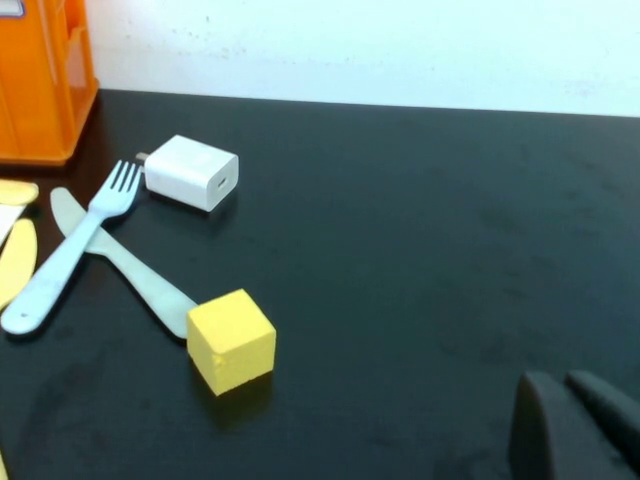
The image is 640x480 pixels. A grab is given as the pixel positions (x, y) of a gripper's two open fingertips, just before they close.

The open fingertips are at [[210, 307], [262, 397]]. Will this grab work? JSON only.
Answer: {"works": true}

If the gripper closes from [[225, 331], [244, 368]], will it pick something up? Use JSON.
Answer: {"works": false, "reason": "too_narrow"}

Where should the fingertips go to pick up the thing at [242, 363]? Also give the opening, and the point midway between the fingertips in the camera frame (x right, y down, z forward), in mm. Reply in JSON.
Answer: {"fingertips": [[183, 316], [274, 395]], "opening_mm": 74, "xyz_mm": [-49, 54, 326]}

